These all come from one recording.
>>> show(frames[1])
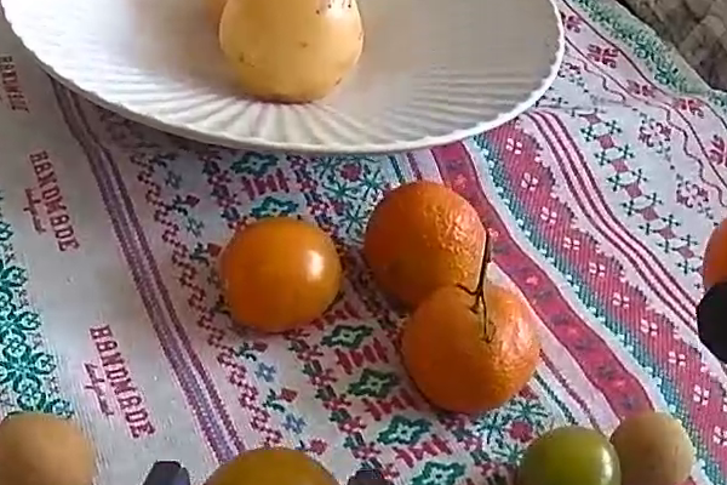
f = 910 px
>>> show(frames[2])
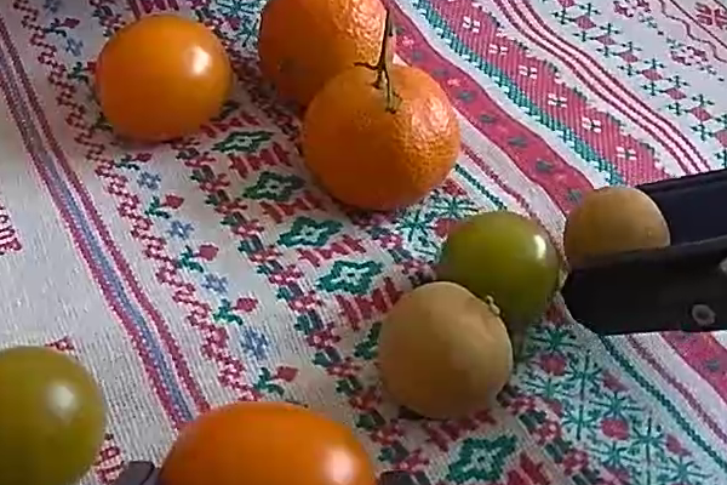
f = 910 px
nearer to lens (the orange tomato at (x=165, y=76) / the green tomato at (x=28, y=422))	the green tomato
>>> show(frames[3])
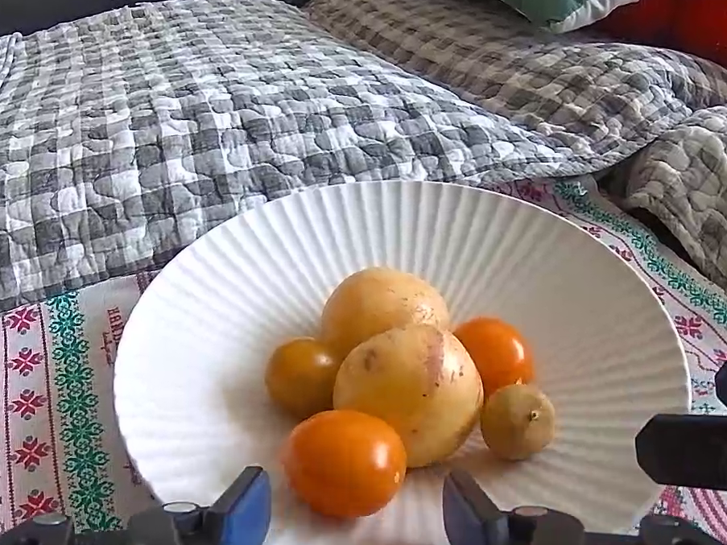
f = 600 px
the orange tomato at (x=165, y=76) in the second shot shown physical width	3.5 cm
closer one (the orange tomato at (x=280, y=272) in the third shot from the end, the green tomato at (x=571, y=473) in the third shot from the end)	the green tomato
